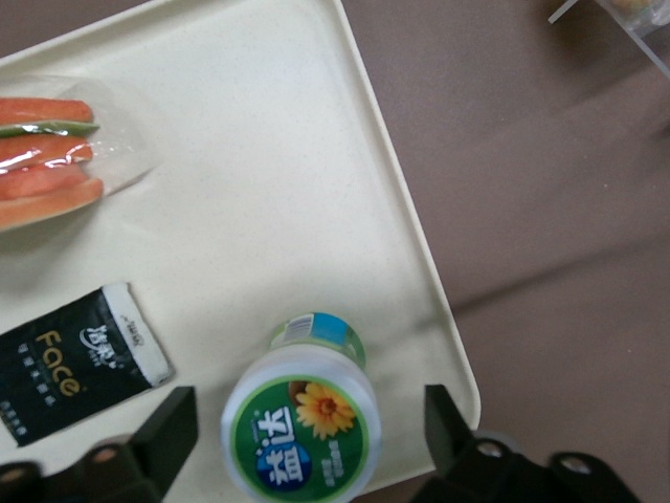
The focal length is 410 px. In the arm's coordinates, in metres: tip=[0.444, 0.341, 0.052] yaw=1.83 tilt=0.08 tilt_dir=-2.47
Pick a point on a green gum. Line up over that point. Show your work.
Green gum: at (300, 425)
Going straight down, the gripper lands at: (314, 390)
Offset right in the image ~ -0.003 m
Offset up in the image ~ -0.004 m
Image right, in the arm's axes = (cos(yaw), sin(yaw)) = (cos(1.83), sin(1.83)) = (-0.256, 0.967)
Image up, in the arm's axes = (-sin(yaw), cos(yaw)) = (-0.967, -0.256)
Move = offset right * image right + offset up * image up = -0.003 * (-0.256, 0.967) + (-0.004) * (-0.967, -0.256) = (0.005, -0.002) m
Goal = tip + move = (0.444, 0.341) + (0.005, -0.002) = (0.449, 0.339) m
Length of the move = sqrt(0.005**2 + (-0.002)**2) = 0.005 m
Already lined up (within 0.02 m)? 0.005 < 0.02, so yes
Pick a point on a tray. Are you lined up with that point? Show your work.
Tray: at (263, 190)
Going straight down, the gripper lands at: (314, 390)
Offset right in the image ~ -0.031 m
Offset up in the image ~ 0.083 m
Image right, in the arm's axes = (cos(yaw), sin(yaw)) = (cos(1.83), sin(1.83)) = (-0.256, 0.967)
Image up, in the arm's axes = (-sin(yaw), cos(yaw)) = (-0.967, -0.256)
Move = offset right * image right + offset up * image up = -0.031 * (-0.256, 0.967) + 0.083 * (-0.967, -0.256) = (-0.072, -0.051) m
Goal = tip + move = (0.444, 0.341) + (-0.072, -0.051) = (0.372, 0.290) m
Length of the move = sqrt((-0.072)**2 + (-0.051)**2) = 0.088 m
Lined up (within 0.02 m)? 0.088 >= 0.02, so no
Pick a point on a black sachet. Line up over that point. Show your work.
Black sachet: at (72, 363)
Going straight down, the gripper lands at: (314, 390)
Offset right in the image ~ -0.115 m
Offset up in the image ~ 0.003 m
Image right, in the arm's axes = (cos(yaw), sin(yaw)) = (cos(1.83), sin(1.83)) = (-0.256, 0.967)
Image up, in the arm's axes = (-sin(yaw), cos(yaw)) = (-0.967, -0.256)
Move = offset right * image right + offset up * image up = -0.115 * (-0.256, 0.967) + 0.003 * (-0.967, -0.256) = (0.027, -0.112) m
Goal = tip + move = (0.444, 0.341) + (0.027, -0.112) = (0.471, 0.229) m
Length of the move = sqrt(0.027**2 + (-0.112)**2) = 0.115 m
Already lined up (within 0.02 m)? 0.115 >= 0.02, so no
